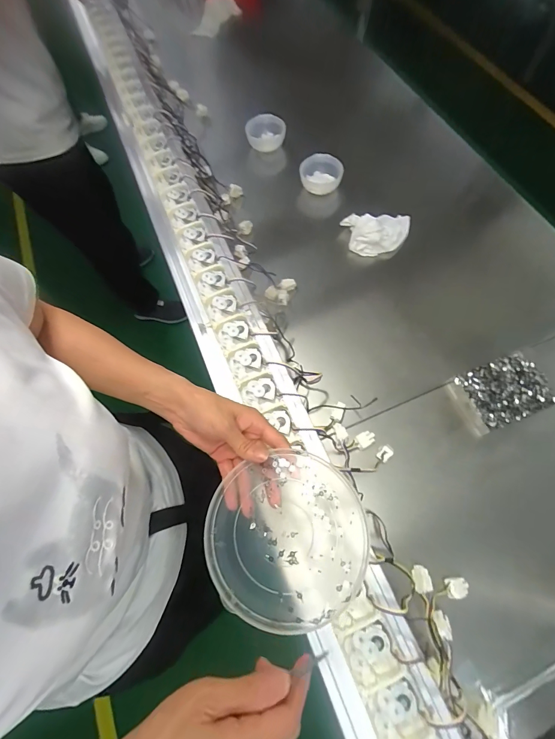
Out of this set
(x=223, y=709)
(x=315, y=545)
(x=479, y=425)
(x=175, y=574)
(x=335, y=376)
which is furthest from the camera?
(x=335, y=376)

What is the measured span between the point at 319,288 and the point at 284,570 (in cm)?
131.2

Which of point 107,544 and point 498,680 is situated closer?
point 107,544

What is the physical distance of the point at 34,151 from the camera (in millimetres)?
834

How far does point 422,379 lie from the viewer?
0.636m

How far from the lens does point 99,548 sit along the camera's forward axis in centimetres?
23.1

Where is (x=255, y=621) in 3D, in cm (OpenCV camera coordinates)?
(-2.0, 23.5, 31.6)

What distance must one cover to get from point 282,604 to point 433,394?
43.5cm

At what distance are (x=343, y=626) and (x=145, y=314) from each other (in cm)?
136.9

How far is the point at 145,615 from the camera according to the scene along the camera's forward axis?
39.2 cm

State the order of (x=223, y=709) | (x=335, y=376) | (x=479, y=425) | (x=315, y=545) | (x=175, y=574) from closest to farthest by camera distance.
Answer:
(x=223, y=709), (x=315, y=545), (x=175, y=574), (x=479, y=425), (x=335, y=376)

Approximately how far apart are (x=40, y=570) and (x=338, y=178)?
0.849 m

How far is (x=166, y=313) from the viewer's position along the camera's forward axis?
4.820 feet

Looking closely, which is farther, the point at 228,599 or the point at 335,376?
the point at 335,376

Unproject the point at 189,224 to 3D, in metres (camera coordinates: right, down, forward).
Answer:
(-0.150, -0.246, 0.576)

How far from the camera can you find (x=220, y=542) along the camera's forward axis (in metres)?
0.346

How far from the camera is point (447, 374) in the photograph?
0.617m

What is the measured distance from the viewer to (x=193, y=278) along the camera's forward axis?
53.6 centimetres

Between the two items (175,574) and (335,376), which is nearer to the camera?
(175,574)

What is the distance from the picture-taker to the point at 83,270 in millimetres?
1372

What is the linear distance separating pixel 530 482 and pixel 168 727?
927 millimetres

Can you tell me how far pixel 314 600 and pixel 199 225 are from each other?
1.798 feet

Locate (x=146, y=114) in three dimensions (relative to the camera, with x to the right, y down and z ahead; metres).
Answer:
(-0.268, -0.524, 0.696)
